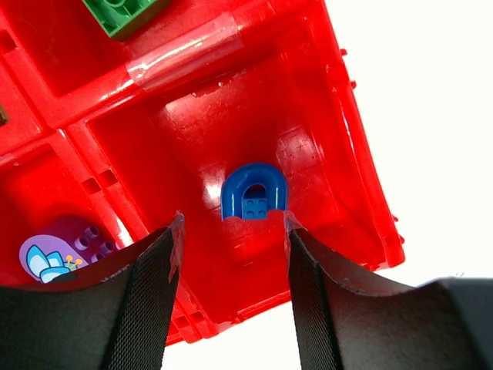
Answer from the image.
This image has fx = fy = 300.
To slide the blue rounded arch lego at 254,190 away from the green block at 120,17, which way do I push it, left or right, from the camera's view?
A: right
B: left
A: right
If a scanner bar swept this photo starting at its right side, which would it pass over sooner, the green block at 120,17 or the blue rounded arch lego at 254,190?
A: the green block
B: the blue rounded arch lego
B: the blue rounded arch lego
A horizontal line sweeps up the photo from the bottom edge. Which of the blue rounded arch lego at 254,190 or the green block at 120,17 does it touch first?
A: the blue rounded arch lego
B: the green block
A: the blue rounded arch lego
